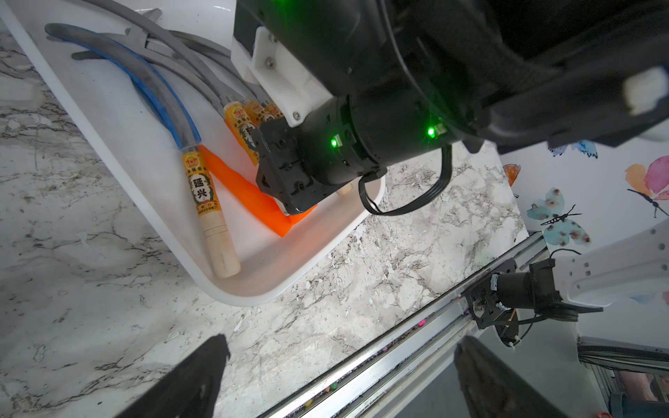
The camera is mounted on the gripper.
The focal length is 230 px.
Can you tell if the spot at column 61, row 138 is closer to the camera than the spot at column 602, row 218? yep
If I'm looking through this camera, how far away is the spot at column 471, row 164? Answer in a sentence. From the lens, the spot at column 471, row 164 is about 566 mm away.
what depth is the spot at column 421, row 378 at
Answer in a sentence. The distance from the camera to the spot at column 421, row 378 is 346 mm.
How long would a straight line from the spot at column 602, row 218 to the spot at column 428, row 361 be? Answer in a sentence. Between the spot at column 602, row 218 and the spot at column 428, row 361, the distance is 583 mm.
